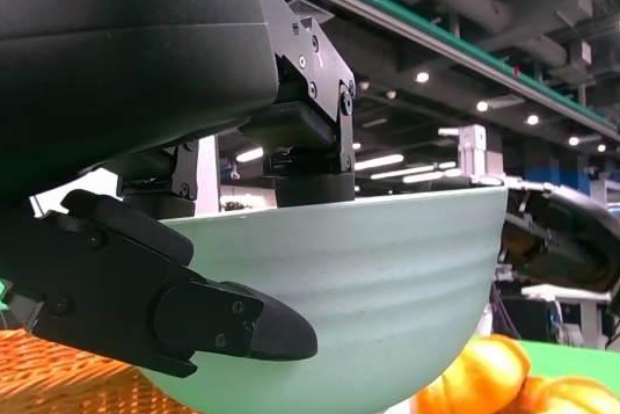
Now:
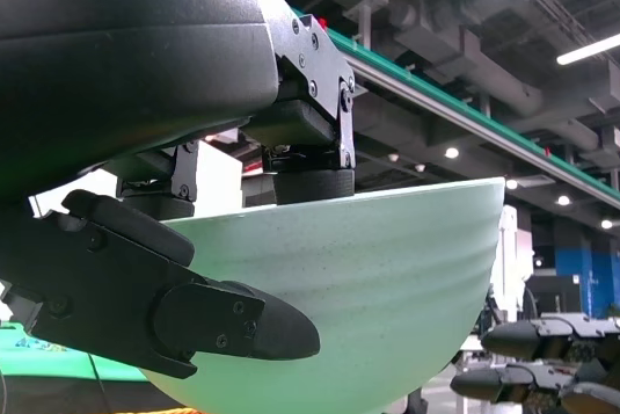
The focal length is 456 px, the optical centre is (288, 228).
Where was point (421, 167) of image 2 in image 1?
[392, 94]
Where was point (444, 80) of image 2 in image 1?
[412, 0]
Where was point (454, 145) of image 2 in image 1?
[425, 69]
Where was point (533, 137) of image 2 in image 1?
[503, 56]
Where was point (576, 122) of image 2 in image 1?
[544, 37]
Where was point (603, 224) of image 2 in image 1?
[570, 141]
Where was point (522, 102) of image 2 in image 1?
[491, 19]
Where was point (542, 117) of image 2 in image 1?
[511, 34]
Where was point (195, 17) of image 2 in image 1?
moved
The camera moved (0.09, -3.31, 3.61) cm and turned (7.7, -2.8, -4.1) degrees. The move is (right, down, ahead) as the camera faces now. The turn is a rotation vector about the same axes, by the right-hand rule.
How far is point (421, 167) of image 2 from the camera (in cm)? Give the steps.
Same point in image 1: (392, 94)
Lens distortion: small
Without the rotation = (392, 94) rotated by (-7.7, 2.8, 4.1) degrees = (419, 165)
Parallax in x = 419 - 421 = -2 px, too small to triangulate
Estimated depth: about 603.3 cm
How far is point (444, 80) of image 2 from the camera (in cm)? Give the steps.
Same point in image 1: (412, 0)
Lens distortion: small
Without the rotation = (412, 0) rotated by (-7.7, 2.8, 4.1) degrees = (442, 79)
Parallax in x = 442 - 444 = -2 px, too small to triangulate
Estimated depth: about 440.7 cm
